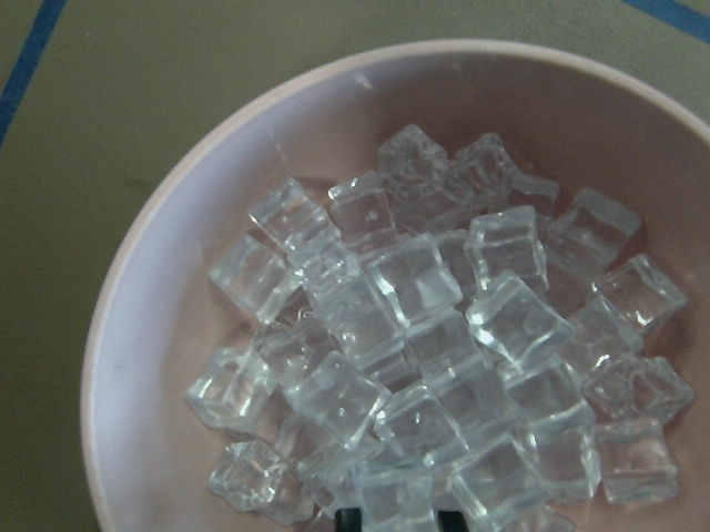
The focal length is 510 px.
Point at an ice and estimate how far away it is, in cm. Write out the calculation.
Pixel: (639, 471)
Opposite edges: (631, 420), (643, 499)
Size in the image = sqrt((643 - 631)^2 + (499 - 420)^2) = 80 px
Actual size: about 2.8 cm
Depth = focal length * actual size / size in the image = 510 * 2.8 / 80 = 17.9 cm
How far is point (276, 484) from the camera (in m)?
0.188
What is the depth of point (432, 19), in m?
0.227
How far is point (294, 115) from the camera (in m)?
0.144
